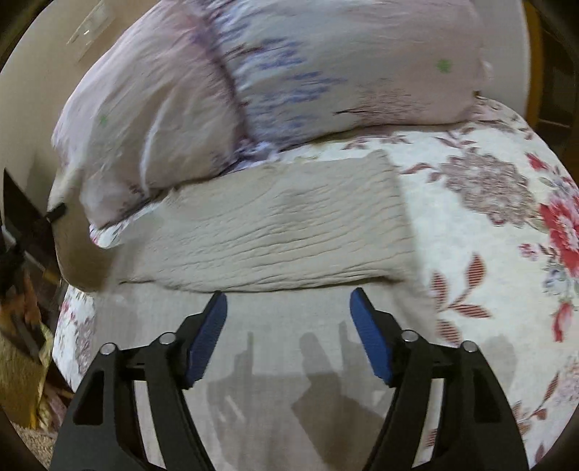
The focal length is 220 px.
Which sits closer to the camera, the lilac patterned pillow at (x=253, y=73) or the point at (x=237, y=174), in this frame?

the lilac patterned pillow at (x=253, y=73)

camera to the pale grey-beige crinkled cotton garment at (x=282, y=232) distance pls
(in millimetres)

223 mm

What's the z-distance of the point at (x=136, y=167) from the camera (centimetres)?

32.3 cm

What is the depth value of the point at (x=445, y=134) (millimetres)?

253 mm

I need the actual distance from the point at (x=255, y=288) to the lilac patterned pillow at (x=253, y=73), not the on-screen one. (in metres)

0.282 m

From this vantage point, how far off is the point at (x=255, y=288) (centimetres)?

19.5 cm

